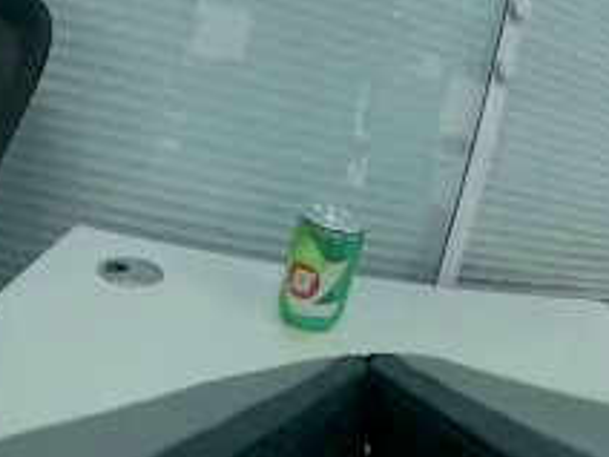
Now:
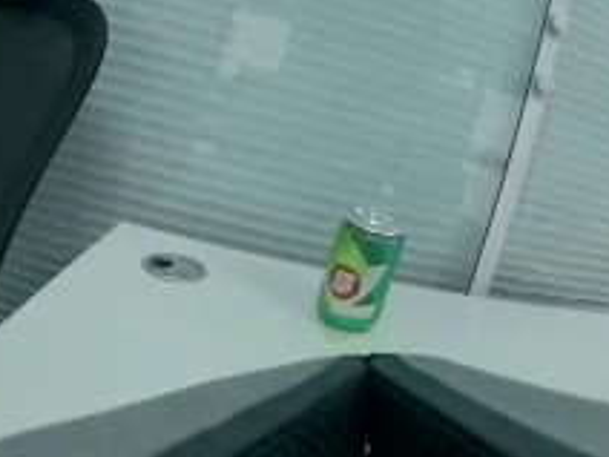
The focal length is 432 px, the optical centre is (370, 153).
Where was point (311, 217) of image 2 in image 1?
[272, 212]
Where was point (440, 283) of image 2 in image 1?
[407, 274]
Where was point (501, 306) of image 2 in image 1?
[470, 295]
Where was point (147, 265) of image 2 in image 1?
[103, 270]
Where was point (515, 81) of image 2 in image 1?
[478, 68]
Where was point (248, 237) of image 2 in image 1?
[210, 234]
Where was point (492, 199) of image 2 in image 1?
[457, 187]
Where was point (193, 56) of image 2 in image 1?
[148, 50]
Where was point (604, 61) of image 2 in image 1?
[568, 47]
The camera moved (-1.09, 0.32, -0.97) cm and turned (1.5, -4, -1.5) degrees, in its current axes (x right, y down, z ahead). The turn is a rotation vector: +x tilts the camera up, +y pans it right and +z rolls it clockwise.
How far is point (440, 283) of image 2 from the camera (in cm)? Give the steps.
In image 1: (407, 274)
Lens distortion: small
Corrected for the turn = (407, 274) rotated by (-1.5, 4, 1.5) degrees = (435, 289)
Disparity in y = 289 − 283 = 6 px, too small to triangulate
Depth by eye ≈ 65.0 cm
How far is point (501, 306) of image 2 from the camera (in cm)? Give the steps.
In image 1: (470, 295)
Lens distortion: too large to triangulate
Depth by eye ≈ 58.2 cm
